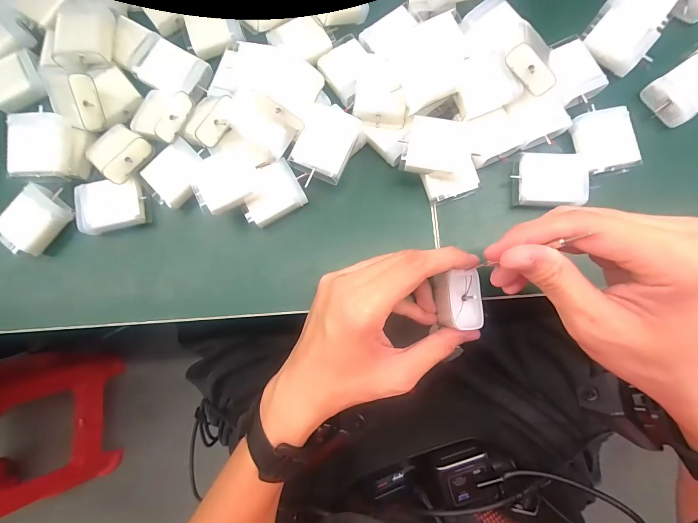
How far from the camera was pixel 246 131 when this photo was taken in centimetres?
25.4

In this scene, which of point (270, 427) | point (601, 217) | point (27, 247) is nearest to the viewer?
point (601, 217)

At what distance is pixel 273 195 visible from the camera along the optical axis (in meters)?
0.265

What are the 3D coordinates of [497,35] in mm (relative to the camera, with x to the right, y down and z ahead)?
(117, -178, 259)

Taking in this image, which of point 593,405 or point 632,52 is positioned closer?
point 593,405

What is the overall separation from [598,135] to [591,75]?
0.052 m

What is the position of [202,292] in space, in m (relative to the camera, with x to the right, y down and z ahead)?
(-0.124, 0.026, 0.278)

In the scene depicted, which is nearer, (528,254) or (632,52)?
(528,254)

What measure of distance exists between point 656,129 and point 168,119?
0.409 meters

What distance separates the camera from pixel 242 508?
255 millimetres

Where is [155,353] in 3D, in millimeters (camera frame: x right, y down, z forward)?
(-664, 316, 1122)

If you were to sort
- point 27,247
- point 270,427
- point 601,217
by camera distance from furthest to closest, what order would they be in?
point 27,247 → point 270,427 → point 601,217

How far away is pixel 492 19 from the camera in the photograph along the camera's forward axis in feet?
0.913

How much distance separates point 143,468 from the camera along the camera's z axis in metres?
1.109

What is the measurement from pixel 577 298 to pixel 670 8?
0.305m

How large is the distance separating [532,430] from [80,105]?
1.837 feet

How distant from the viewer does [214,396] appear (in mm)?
417

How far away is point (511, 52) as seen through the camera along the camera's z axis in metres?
0.236

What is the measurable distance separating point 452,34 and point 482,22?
0.045 meters

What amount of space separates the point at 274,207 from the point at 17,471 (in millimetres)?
1375

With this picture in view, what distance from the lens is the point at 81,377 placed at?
34.27 inches

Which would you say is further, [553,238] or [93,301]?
[93,301]

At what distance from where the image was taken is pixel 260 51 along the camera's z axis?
0.276m
